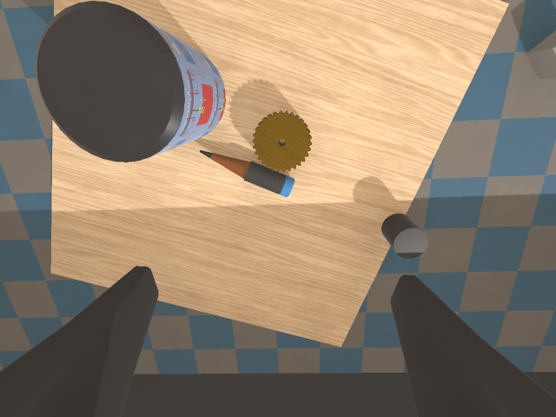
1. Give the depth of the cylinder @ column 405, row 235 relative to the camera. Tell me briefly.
Close to 242mm.
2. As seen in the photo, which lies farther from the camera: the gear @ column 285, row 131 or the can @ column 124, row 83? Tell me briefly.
The gear is the more distant one.
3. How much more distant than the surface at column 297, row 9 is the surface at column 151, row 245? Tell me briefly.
The gap is 75mm.
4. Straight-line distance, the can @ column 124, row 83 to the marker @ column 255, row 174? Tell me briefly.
Around 124mm, point to point.
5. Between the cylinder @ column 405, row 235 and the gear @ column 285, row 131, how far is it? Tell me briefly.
Close to 135mm.
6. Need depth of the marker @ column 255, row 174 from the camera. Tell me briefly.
Depth: 244mm.
